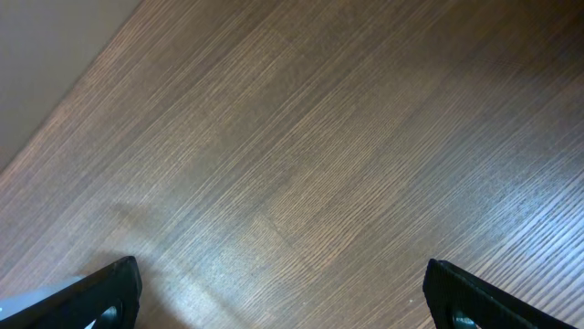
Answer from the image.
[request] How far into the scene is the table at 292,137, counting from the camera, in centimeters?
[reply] 35.1 cm
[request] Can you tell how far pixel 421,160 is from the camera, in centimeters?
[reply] 33.4 cm
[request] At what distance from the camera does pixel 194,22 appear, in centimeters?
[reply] 36.6 cm
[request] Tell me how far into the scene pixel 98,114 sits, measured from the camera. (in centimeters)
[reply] 37.9 cm
